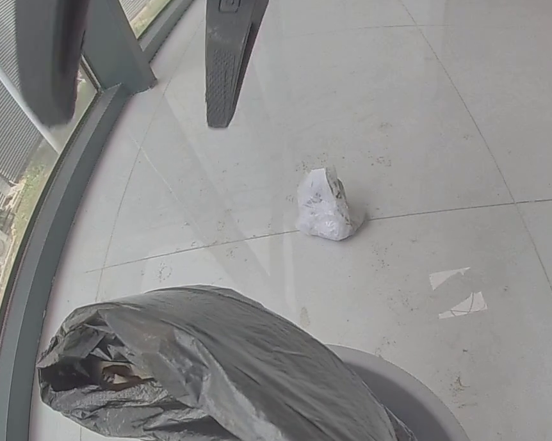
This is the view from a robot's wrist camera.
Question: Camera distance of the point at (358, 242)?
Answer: ~534 millimetres.

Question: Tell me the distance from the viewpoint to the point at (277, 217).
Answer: ~610 millimetres.

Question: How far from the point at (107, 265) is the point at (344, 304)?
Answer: ~478 millimetres.

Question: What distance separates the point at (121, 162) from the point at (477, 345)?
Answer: ~884 millimetres.

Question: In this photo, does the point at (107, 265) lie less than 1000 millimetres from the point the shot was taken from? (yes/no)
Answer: Yes.

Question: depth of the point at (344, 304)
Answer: ~475 millimetres.

